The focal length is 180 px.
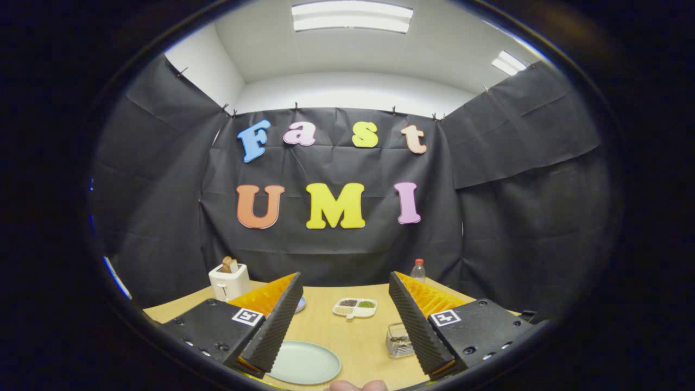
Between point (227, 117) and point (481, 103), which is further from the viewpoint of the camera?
point (227, 117)

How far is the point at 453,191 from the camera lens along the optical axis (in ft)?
3.660

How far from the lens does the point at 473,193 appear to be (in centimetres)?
97.6

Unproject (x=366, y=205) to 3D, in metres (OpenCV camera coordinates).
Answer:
(0.090, 0.040, 1.104)

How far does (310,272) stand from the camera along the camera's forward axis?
0.947 meters

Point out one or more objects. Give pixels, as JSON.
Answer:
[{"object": "light wooden table", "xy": [353, 336]}]

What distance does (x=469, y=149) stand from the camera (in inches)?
38.92

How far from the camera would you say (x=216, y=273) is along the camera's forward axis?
1.387 feet

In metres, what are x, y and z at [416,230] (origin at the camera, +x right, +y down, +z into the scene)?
(0.427, 0.237, 1.095)

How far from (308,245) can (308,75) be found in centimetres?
203.0

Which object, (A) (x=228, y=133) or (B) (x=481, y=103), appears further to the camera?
(A) (x=228, y=133)

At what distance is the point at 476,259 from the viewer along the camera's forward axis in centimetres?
85.4

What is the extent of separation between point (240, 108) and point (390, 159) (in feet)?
5.259

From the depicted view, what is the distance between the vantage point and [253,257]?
0.915 metres

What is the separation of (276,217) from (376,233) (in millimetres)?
629

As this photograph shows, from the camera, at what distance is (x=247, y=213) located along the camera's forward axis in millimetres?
980

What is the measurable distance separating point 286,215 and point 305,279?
46.7 centimetres

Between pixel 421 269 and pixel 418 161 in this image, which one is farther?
pixel 418 161
